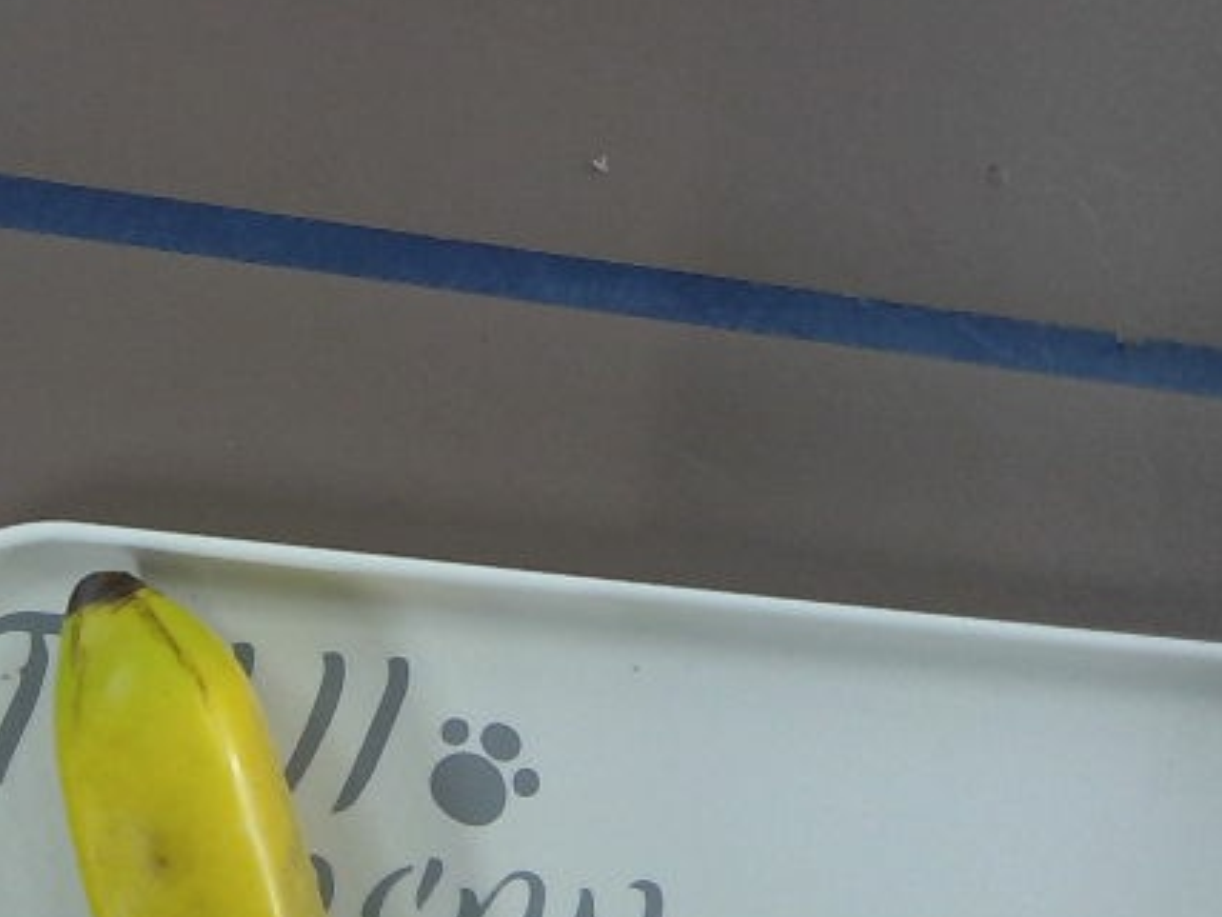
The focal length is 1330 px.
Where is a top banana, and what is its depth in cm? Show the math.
Position in the image: (195, 861)
Opposite edges: (66, 804), (273, 750)
Apparent size = √((273 − 66)² + (804 − 750)²) = 214 px
True size ≈ 3.3 cm
Distance from the camera = focal length × true size ÷ apparent size = 1330 × 3.3 ÷ 214 = 20.5 cm
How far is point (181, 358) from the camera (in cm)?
24.8
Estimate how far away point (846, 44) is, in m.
0.262
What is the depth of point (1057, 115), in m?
0.264
